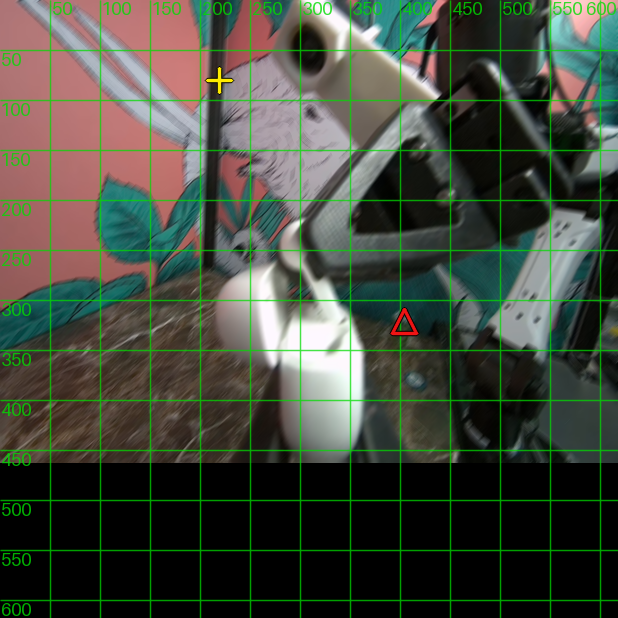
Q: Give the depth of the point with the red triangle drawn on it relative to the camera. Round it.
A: approx. 22 in
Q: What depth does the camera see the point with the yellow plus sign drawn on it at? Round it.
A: approx. 31 in
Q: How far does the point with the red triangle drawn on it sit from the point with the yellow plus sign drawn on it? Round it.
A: approx. 32 in
